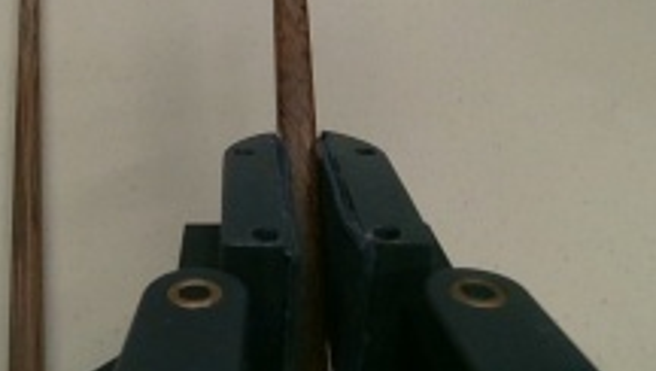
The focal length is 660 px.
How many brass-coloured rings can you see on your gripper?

I can see two brass-coloured rings.

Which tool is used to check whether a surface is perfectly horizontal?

A spirit level

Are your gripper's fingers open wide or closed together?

Nearly closed, with a narrow gap

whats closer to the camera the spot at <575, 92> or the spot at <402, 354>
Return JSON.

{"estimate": "spot at <402, 354>"}

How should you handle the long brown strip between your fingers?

Grip it gently and keep it straight

